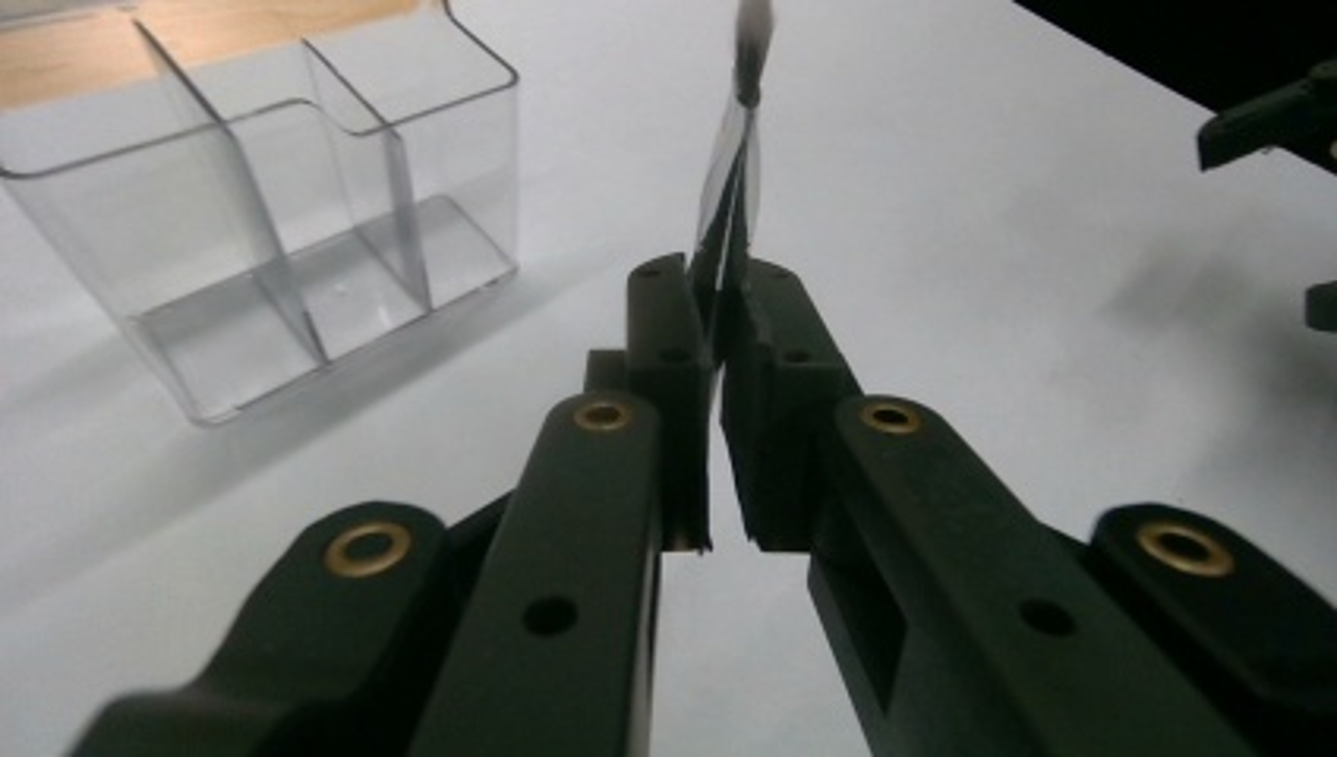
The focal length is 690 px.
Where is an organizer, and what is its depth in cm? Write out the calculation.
Pixel: (266, 193)
Endpoints: (70, 264), (489, 51)
Span in the image = sqrt((489 - 70)**2 + (264 - 51)**2) = 470 px
True span ~ 12.8 cm
Depth = focal length * true span / span in the image = 690 * 12.8 / 470 = 18.8 cm
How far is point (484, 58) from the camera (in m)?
0.22
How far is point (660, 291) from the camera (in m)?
0.11
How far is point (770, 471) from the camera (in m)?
0.09
